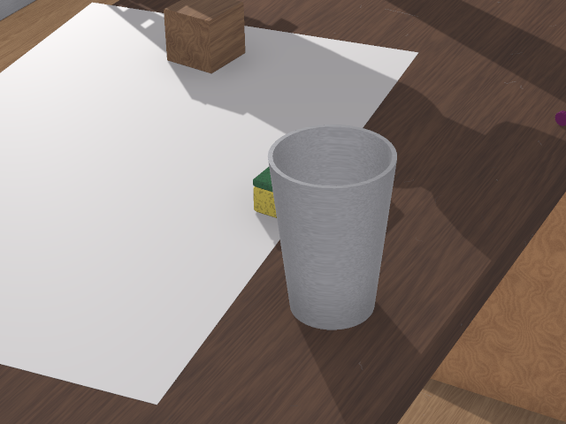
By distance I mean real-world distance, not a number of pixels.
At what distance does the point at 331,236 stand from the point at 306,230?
1.6cm

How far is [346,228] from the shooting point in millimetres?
828

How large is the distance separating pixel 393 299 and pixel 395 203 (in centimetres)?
12.3

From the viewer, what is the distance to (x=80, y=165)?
1067 mm

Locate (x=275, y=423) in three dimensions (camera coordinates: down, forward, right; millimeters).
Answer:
(126, 803, -4)

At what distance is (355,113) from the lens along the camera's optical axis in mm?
1133

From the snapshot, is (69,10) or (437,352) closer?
(437,352)

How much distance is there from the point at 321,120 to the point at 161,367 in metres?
0.342

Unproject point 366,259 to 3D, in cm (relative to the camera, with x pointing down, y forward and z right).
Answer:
(3.0, 85.2, 5.3)

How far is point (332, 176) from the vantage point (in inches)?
35.02

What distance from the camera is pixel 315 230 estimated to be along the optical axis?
2.727 ft

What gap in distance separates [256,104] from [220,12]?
0.322ft

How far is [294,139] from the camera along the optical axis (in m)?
0.869

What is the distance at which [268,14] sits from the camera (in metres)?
1.310

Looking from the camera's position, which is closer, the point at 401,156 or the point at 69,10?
the point at 401,156

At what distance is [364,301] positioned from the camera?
87.5 centimetres

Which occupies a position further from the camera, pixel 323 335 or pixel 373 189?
pixel 323 335
